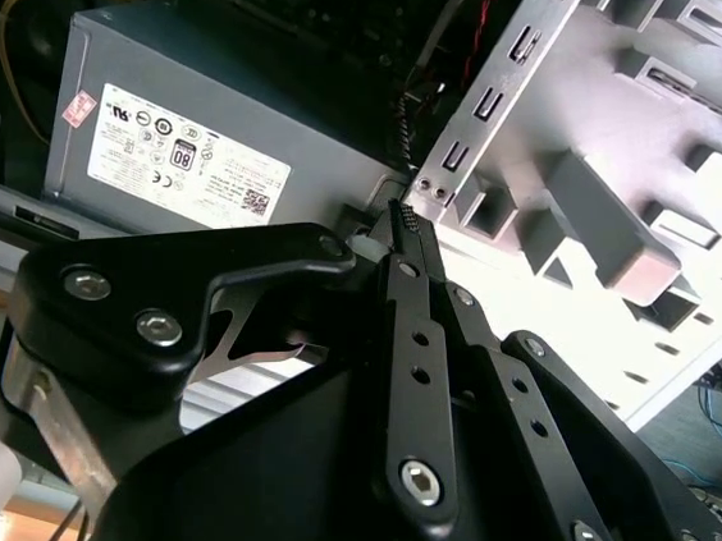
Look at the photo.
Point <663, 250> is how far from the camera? 24.0 cm
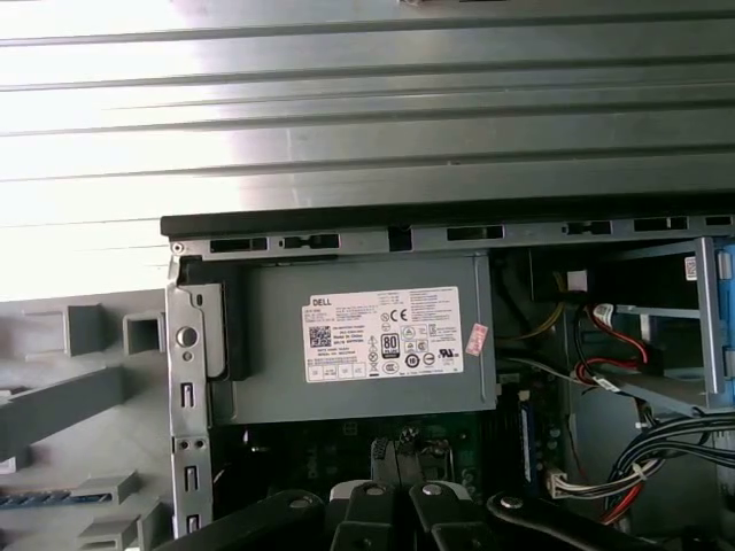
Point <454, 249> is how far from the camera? 21.9 cm
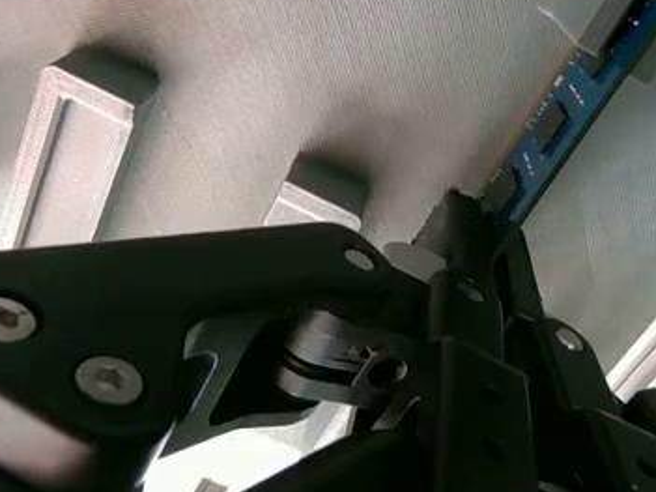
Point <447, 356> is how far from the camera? 9.6 cm
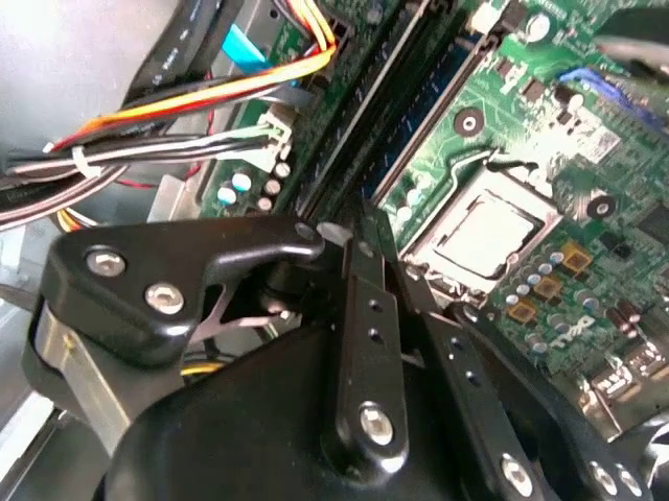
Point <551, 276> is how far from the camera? 19.8 cm
